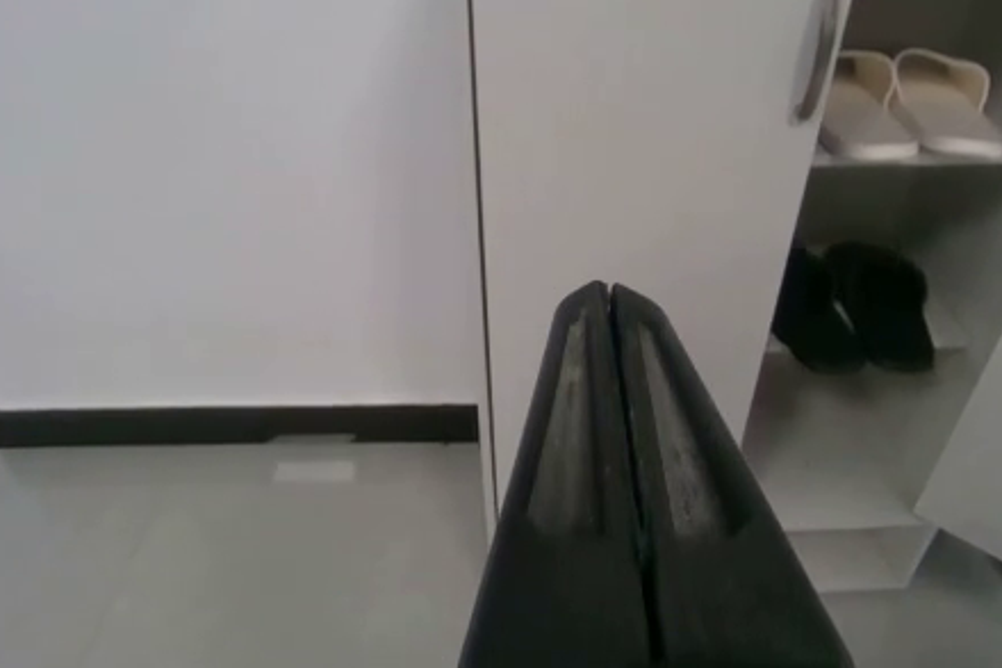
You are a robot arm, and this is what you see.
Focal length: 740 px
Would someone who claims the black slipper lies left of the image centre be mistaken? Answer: yes
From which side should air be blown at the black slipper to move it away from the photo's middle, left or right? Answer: left
